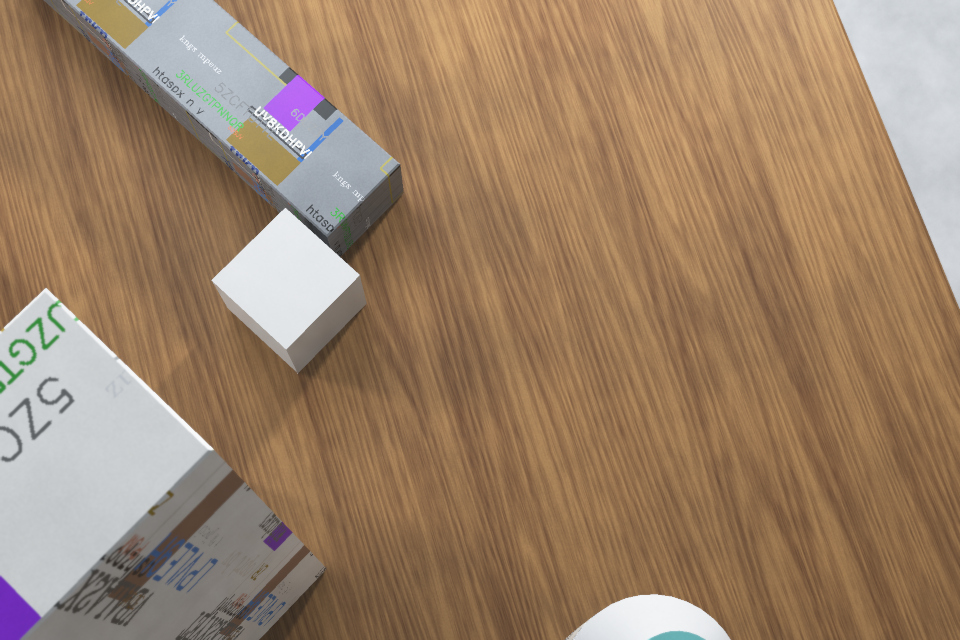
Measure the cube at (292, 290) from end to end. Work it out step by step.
Actual span ≈ 5.5 cm
Opposite edges: (247, 246), (336, 333)
Apparent span = √((336 - 247)² + (333 - 246)²) = 124 px
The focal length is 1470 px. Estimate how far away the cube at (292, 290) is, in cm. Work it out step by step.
Depth = focal length × actual span / apparent span = 1470 × 5.5 / 124 = 65.2 cm
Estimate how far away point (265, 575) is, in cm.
51.4
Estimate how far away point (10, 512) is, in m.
0.337
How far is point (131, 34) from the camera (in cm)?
64.2
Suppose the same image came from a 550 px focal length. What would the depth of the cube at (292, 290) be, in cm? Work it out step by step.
Depth = focal length × actual span / apparent span = 550 × 5.5 / 124 = 24.4 cm
